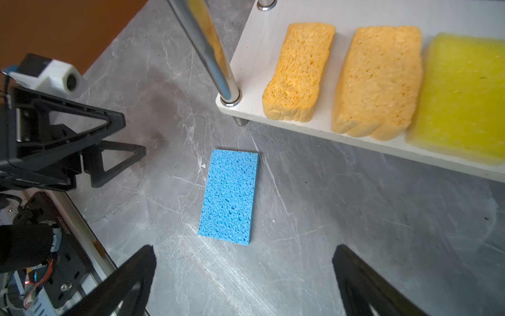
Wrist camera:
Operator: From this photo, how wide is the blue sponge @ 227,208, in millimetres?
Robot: 73 millimetres
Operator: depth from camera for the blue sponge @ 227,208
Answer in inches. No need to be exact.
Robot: About 10 inches from the camera.
